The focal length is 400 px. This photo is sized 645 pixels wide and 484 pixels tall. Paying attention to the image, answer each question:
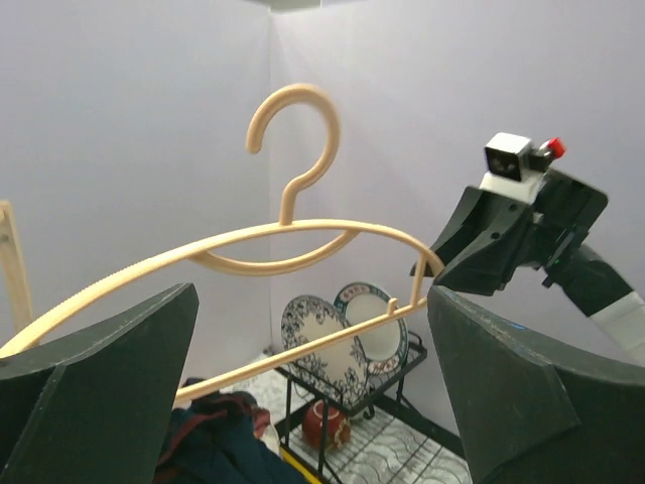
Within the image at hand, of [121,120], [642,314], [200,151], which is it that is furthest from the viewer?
[200,151]

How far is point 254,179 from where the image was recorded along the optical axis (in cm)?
105.8

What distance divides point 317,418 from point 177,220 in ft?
1.790

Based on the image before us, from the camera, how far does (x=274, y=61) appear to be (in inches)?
38.87

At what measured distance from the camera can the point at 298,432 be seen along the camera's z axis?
2.988 feet

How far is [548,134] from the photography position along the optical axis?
0.682 meters

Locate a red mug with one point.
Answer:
[313,428]

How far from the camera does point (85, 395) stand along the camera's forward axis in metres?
0.078

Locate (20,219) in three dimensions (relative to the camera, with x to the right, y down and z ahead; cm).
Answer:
(-48.9, -4.4, 64.9)

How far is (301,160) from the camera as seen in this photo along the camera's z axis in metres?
1.022

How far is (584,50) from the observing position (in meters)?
0.625

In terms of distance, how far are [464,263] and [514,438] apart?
0.315 metres

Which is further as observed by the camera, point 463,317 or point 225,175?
point 225,175

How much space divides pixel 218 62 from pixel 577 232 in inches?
31.03

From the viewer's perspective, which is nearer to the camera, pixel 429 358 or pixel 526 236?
pixel 526 236

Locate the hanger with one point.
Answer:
[292,242]

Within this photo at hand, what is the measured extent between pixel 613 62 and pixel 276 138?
718 millimetres

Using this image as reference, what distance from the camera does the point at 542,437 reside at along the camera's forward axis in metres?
0.075

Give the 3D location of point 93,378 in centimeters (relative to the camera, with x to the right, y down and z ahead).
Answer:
(-4.6, 2.8, 8.1)
